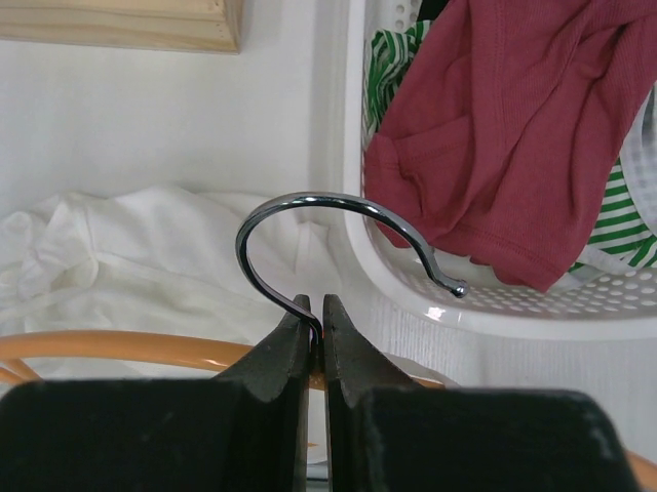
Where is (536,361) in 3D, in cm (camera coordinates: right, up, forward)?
(15.9, -8.6, 30.6)

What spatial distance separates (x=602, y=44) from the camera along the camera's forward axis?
242 mm

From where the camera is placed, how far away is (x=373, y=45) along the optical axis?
0.877 feet

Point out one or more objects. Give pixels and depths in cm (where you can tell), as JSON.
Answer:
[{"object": "basket", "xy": [534, 302], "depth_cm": 25.2}, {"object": "hanger", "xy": [123, 346]}, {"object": "dark red garment", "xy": [493, 144], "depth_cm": 24.8}]

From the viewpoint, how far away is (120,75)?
1.015 feet

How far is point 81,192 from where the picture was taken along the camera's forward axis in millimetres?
305

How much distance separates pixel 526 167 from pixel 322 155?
0.142 m

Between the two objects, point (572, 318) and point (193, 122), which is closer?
point (572, 318)

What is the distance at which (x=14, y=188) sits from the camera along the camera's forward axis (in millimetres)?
305

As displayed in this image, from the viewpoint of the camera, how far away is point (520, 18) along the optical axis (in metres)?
0.236

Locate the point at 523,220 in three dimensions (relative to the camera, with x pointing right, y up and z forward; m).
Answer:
(0.120, 0.018, 0.247)

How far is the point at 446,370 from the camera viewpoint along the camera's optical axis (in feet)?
1.000

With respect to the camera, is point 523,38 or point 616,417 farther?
point 616,417

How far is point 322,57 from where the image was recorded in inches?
12.27

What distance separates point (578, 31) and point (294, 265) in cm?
22.4

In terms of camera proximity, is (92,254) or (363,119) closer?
(363,119)

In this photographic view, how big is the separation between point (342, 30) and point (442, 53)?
0.313 feet

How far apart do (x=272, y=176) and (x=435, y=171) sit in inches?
4.78
